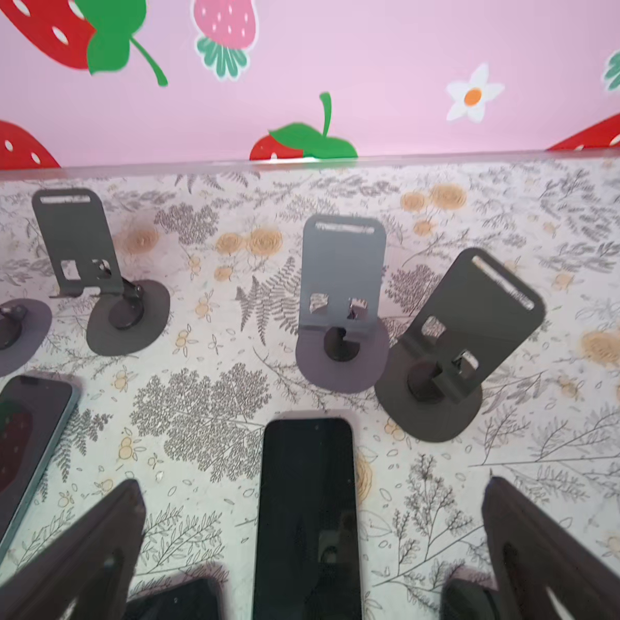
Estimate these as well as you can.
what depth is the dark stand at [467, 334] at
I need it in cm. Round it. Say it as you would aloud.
twenty-two centimetres

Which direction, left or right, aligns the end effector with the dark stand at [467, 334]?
right

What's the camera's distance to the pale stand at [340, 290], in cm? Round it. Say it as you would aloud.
twenty-five centimetres

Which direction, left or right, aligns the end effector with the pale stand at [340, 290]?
right

